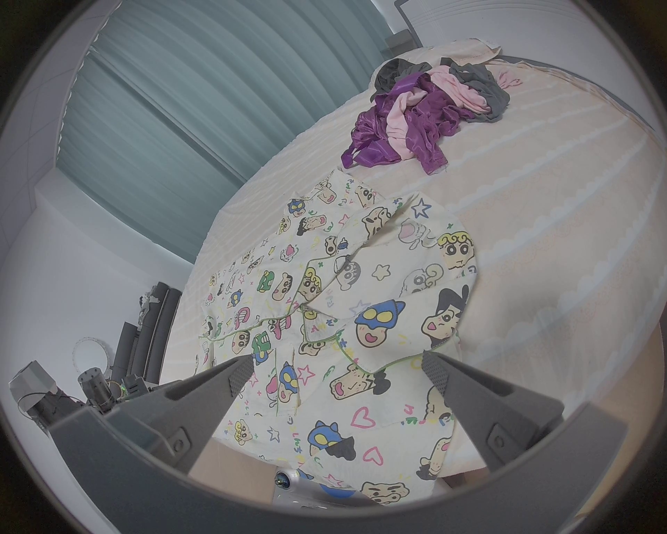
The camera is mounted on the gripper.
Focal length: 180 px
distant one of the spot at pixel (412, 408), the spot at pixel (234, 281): the spot at pixel (234, 281)
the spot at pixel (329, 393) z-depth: 16.2 cm
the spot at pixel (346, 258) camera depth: 24.0 cm
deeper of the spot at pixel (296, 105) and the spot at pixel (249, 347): the spot at pixel (296, 105)
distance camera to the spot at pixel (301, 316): 24.1 cm
